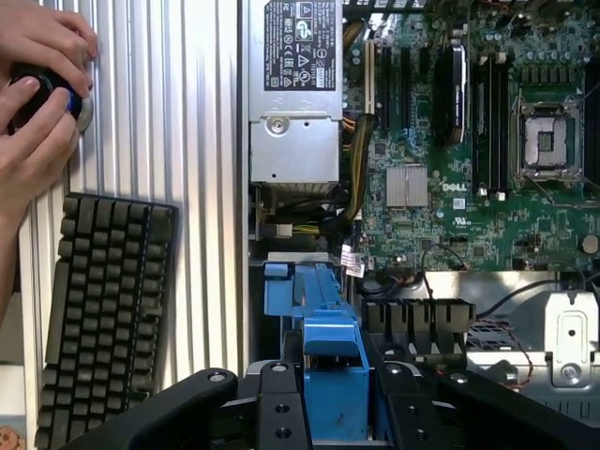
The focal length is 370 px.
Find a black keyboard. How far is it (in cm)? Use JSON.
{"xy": [115, 247], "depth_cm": 40.0}
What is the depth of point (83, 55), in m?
0.410
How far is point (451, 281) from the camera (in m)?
0.422
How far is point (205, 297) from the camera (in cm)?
44.0
